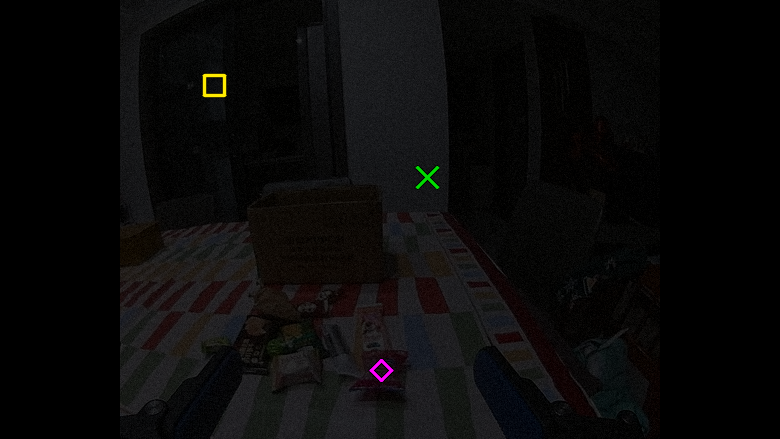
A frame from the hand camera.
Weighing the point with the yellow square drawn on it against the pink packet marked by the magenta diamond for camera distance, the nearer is the pink packet marked by the magenta diamond.
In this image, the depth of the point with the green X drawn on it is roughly 169 centimetres.
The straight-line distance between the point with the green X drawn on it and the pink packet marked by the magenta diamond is 150 centimetres.
